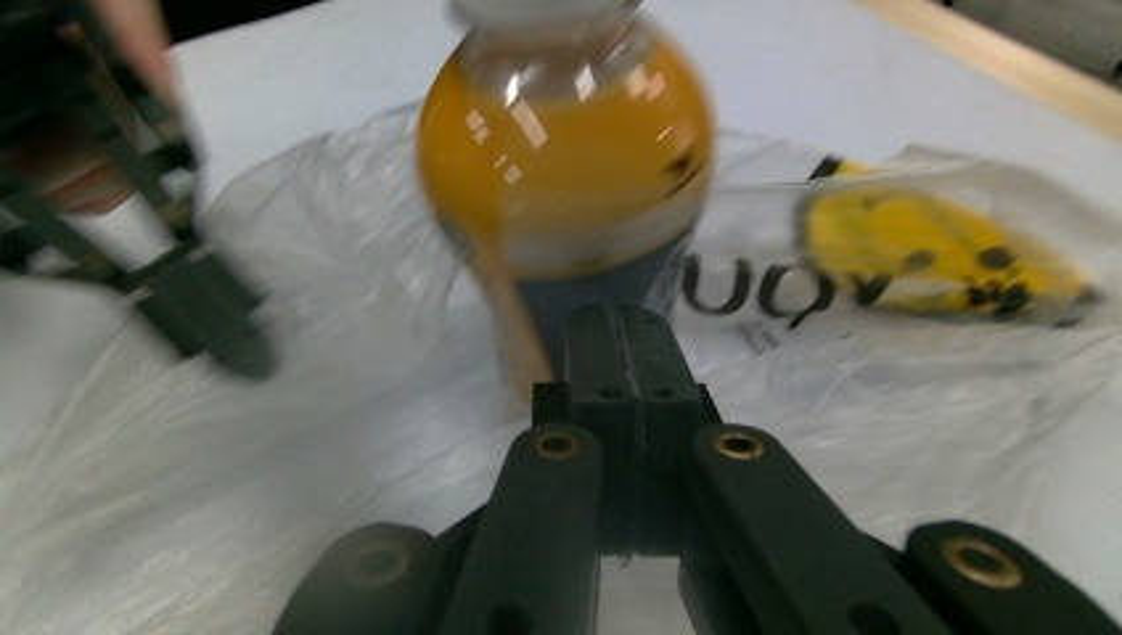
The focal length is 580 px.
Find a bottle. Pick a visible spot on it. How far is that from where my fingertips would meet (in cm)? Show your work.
Where the fingertips would meet: pixel (605, 350), depth ~ 11.2 cm
Bottle: pixel (567, 125), depth ~ 10.5 cm
Ahead = object depth - fingertip depth = 10.5 - 11.2 = -0.7 cm
Right of the fingertips ~ -0.7 cm
Down from the fingertips ~ -4.1 cm
Straight-line distance = sqrt(ahead**2 + right**2 + down**2) = sqrt((-0.7)**2 + (-0.7)**2 + (-4.1)**2) = 4.2 cm
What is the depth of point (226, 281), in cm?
15.7
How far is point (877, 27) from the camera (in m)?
0.339
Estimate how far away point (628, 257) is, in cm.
12.2
